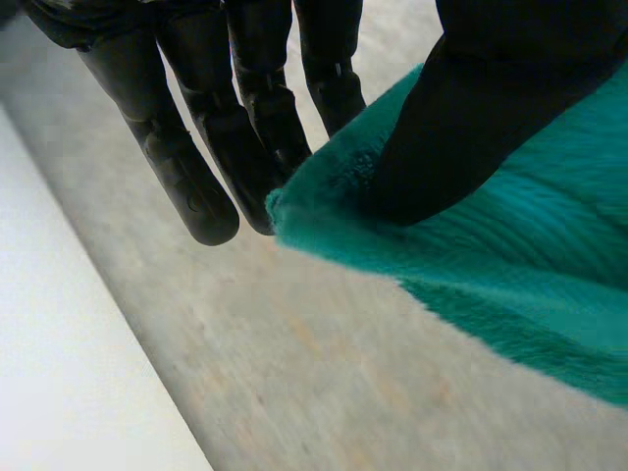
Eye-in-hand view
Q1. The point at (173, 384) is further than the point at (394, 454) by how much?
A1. about 8.3 cm

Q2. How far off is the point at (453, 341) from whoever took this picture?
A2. about 52.6 cm

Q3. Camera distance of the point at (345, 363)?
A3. about 54.8 cm

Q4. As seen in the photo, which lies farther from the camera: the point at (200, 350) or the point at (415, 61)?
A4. the point at (415, 61)

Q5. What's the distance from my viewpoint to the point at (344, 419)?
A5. about 52.7 cm

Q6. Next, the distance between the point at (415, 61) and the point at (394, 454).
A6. about 63.4 cm

